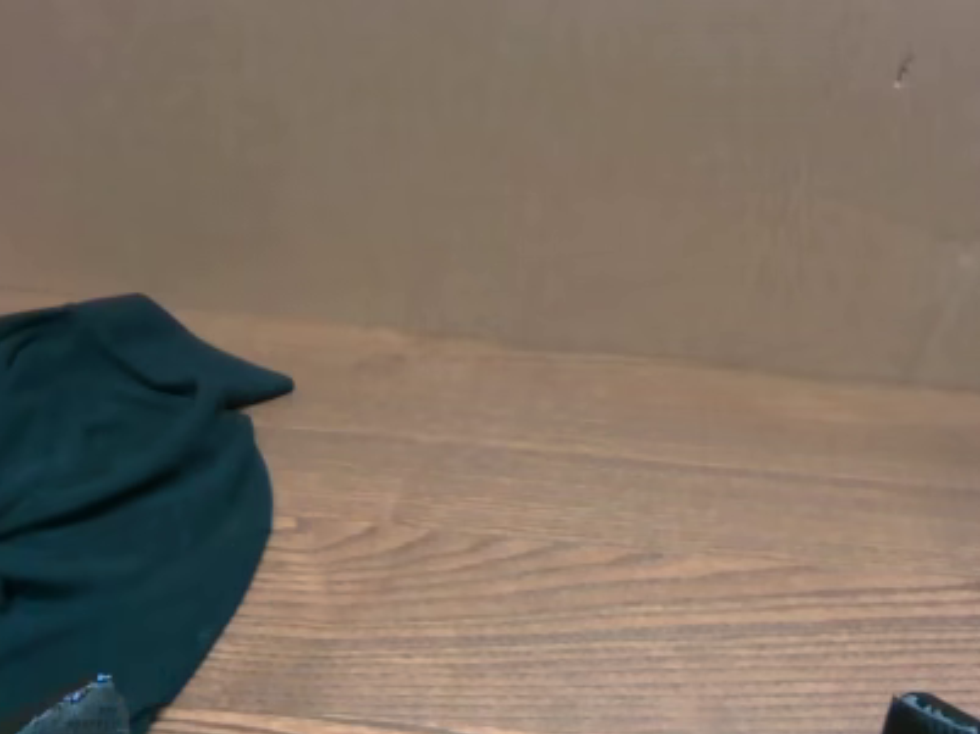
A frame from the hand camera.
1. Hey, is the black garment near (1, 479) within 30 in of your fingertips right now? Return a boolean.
true
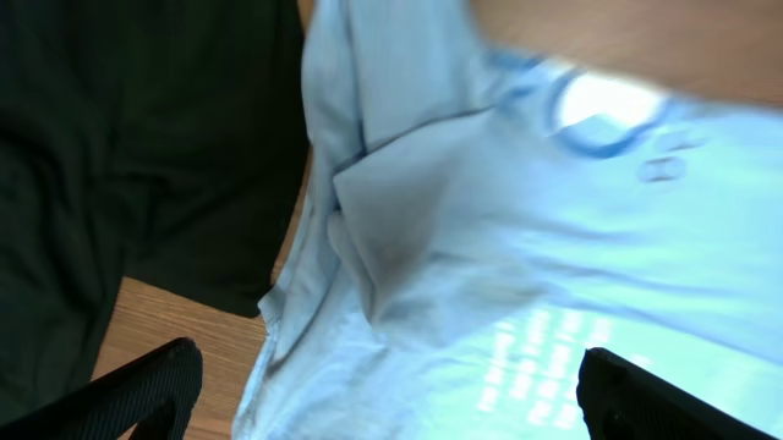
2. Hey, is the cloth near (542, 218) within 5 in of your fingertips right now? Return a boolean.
false
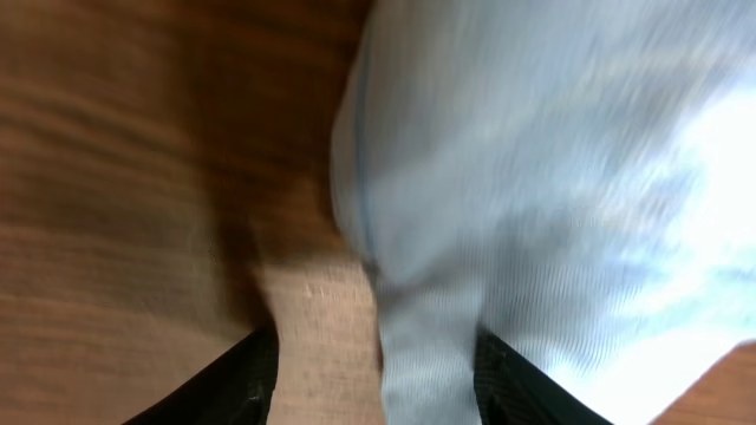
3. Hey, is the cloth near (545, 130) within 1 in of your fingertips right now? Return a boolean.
false
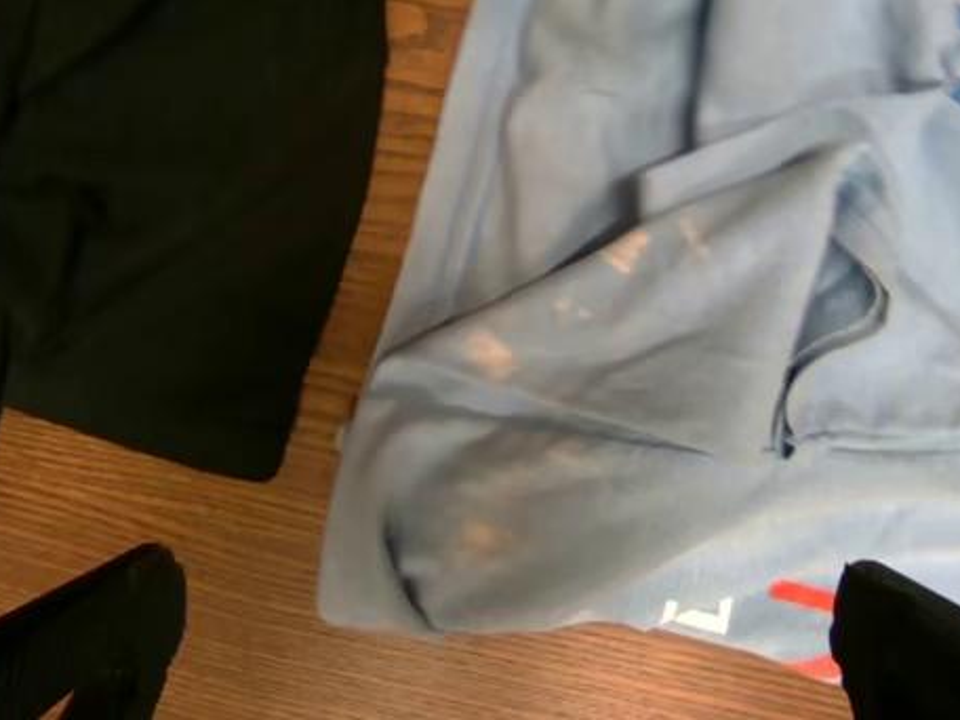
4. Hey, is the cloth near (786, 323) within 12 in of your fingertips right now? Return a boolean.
true
